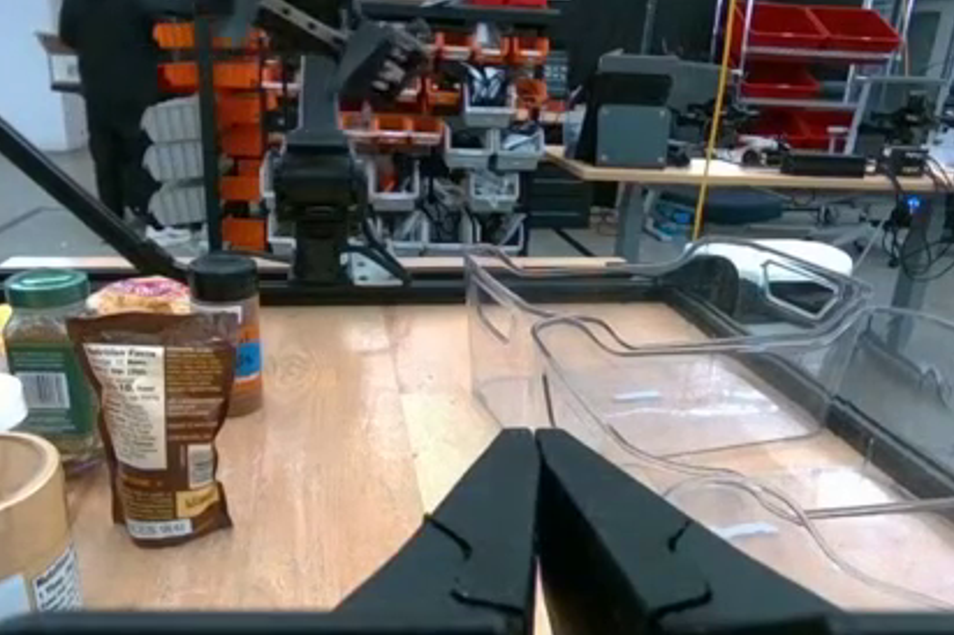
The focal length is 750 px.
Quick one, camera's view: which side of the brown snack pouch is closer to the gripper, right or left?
right
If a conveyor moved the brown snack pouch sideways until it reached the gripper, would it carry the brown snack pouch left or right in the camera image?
right
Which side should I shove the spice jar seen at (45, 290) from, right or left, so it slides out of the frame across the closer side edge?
right
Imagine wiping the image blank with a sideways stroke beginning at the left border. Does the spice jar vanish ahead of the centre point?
yes
